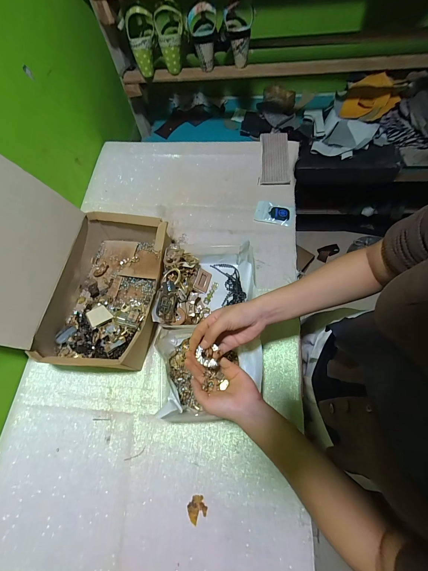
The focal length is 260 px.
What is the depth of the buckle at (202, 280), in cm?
61.7
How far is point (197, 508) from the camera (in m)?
0.453
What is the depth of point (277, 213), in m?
0.682
